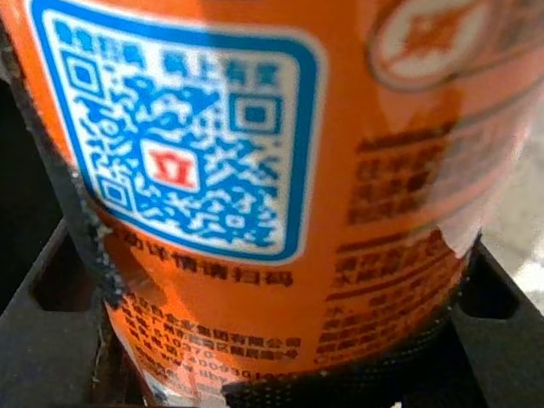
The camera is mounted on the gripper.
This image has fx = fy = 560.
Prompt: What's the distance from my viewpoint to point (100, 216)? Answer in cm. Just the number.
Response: 6.1

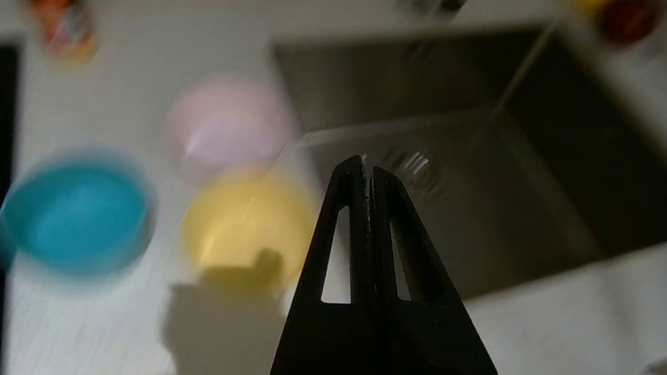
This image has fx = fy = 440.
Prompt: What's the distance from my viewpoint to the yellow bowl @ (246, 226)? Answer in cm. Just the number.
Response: 43.7

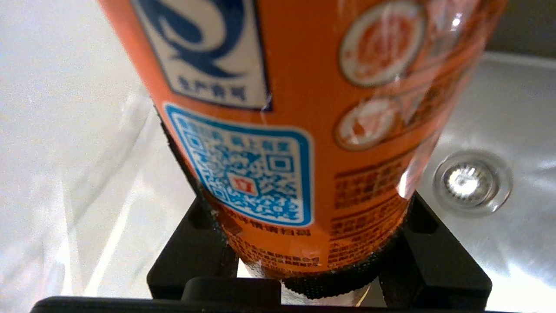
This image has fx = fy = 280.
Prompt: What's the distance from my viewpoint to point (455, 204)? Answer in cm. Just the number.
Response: 50.8

